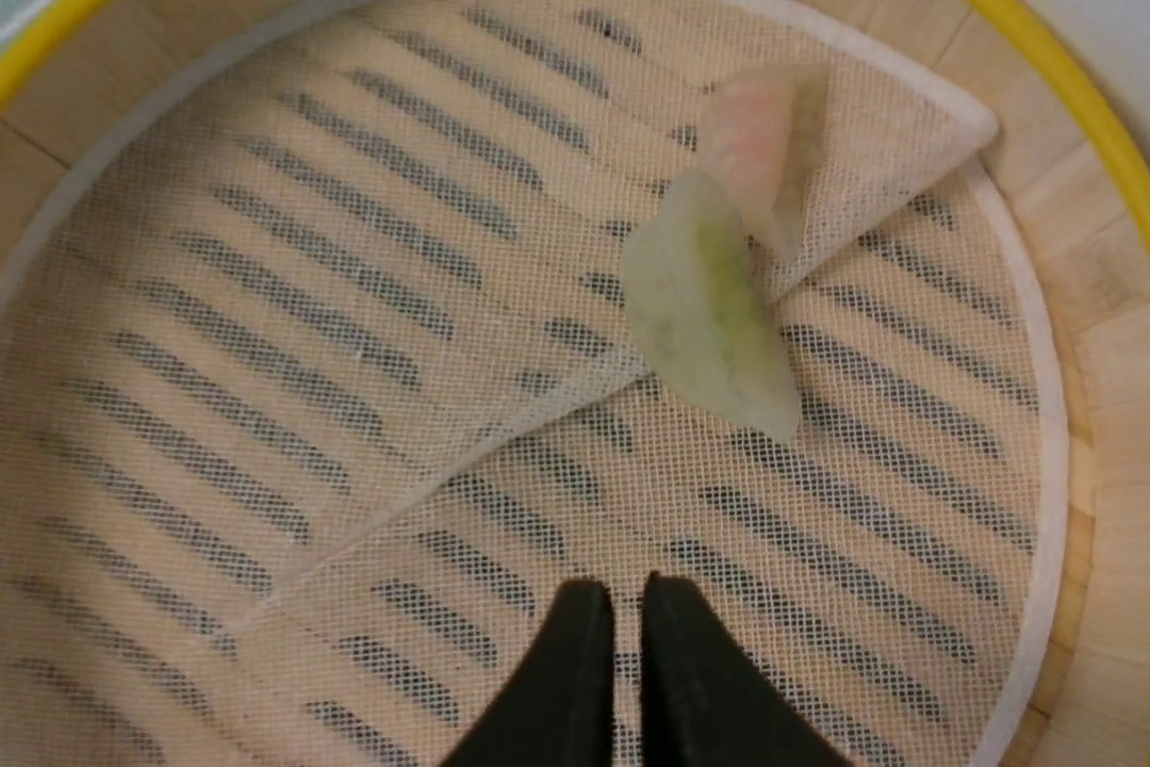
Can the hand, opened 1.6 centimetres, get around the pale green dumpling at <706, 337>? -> No.
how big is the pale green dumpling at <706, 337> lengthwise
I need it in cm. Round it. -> 6 centimetres.
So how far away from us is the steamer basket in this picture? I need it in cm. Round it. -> 19 centimetres or so.
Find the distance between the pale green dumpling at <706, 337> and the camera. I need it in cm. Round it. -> About 22 centimetres.
